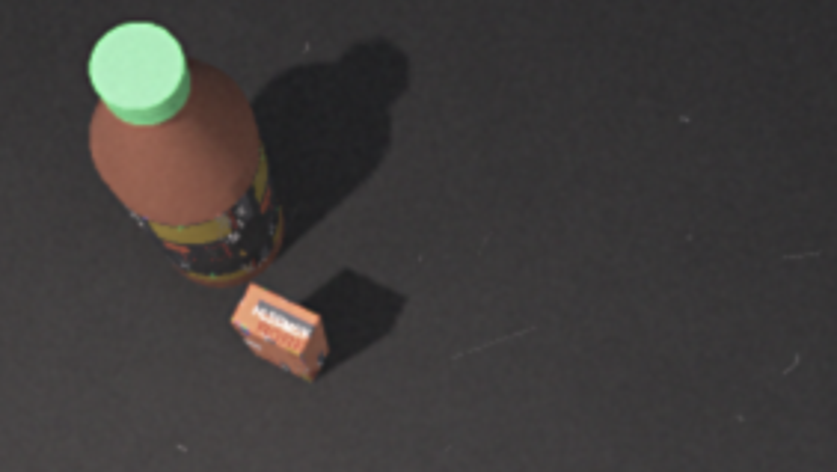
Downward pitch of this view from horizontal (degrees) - 74°
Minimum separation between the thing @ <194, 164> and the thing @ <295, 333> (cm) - 2.5 cm
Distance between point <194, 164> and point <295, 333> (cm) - 8.3 cm
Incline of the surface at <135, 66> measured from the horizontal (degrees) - 0°
